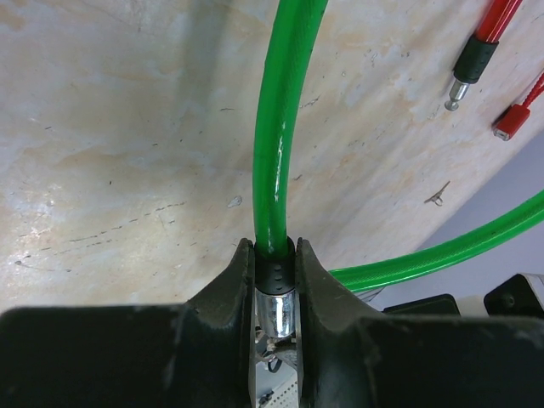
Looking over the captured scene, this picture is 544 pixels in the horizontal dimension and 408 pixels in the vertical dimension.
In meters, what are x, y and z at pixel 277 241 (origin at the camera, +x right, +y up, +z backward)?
(0.000, -0.014, -0.125)

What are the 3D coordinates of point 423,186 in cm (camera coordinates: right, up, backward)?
(16.9, 2.1, -37.9)

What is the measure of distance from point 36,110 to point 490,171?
2.106 feet

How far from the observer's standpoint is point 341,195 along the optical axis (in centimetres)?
25.8

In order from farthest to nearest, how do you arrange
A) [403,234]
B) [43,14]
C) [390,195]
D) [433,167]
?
1. [403,234]
2. [433,167]
3. [390,195]
4. [43,14]

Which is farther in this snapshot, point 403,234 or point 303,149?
point 403,234

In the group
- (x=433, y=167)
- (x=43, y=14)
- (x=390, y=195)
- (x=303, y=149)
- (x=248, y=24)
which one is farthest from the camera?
(x=433, y=167)

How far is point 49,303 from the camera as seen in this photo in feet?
0.50

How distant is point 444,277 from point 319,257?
0.48 m

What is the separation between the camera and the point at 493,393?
2.9 cm

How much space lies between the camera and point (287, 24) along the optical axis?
3.47 inches

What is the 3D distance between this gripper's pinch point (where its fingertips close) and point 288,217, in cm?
8.4

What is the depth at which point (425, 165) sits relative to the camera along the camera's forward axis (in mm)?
329

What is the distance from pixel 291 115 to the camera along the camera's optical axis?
0.328 feet

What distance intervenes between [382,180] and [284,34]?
8.72 inches

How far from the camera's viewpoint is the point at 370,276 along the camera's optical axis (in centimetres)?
16.0

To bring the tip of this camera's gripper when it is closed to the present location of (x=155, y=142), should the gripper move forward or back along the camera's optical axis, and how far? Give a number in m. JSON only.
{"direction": "back", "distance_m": 0.026}

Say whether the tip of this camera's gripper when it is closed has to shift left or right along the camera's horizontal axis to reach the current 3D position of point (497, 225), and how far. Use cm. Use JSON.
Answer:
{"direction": "right", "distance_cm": 11.2}

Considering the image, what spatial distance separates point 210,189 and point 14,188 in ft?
0.25

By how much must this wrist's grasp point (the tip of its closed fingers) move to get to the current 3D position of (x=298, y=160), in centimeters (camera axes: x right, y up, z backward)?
(1.2, 4.4, -3.9)

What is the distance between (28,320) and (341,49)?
14.8 centimetres

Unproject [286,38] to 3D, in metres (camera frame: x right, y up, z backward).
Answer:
(0.003, 0.045, -0.089)

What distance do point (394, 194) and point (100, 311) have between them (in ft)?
1.09

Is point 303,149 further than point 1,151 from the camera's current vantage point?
Yes

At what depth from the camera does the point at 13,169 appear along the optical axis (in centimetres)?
10.0

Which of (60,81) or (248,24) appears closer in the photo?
(60,81)

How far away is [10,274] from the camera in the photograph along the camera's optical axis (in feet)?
0.42
